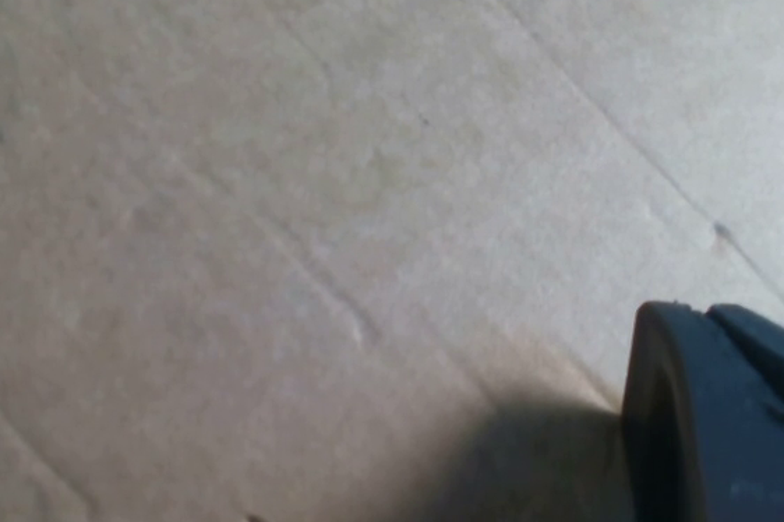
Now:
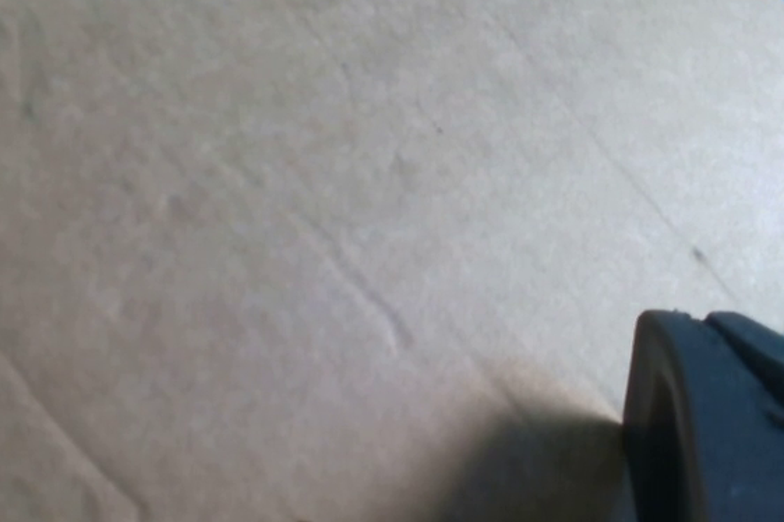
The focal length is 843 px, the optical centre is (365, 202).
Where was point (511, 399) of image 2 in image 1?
[485, 390]
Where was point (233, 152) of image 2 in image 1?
[202, 161]
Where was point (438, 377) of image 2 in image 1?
[407, 372]
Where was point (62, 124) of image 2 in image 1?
[31, 147]
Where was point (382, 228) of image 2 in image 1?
[356, 225]
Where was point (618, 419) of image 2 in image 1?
[609, 407]
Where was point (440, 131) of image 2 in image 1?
[425, 122]
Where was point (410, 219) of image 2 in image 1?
[387, 214]
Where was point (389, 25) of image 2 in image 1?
[377, 17]
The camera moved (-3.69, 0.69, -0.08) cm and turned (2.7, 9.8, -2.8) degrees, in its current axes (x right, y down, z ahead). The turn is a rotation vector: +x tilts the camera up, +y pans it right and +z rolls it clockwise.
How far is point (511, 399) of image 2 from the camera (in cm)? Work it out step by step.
Same point in image 1: (485, 390)
Lens distortion: small
Corrected for the turn = (485, 390) rotated by (-2.7, -9.8, 2.8) degrees = (330, 433)
Shift in x = 330 - 511 = -181 px
Pixels from centre = 330 - 365 = -35 px
Depth = (focal length * move right - pixels from centre * move ahead) / shift = (843 * (-3.69) - (-35) * (-0.08)) / (-181) = (-3110.67 - 2.8) / (-181) = -3113.47 / (-181) = 17.2 cm
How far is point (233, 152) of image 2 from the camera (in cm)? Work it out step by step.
Same point in image 1: (202, 161)
Lens distortion: small
Corrected for the turn = (202, 161) rotated by (-2.7, -9.8, 2.8) degrees = (47, 188)
Shift in x = 47 - 233 = -186 px
Pixels from centre = 47 - 365 = -318 px
Depth = (focal length * move right - pixels from centre * move ahead) / shift = (843 * (-3.69) - (-318) * (-0.08)) / (-186) = (-3110.67 - 25.44) / (-186) = -3136.11 / (-186) = 16.9 cm
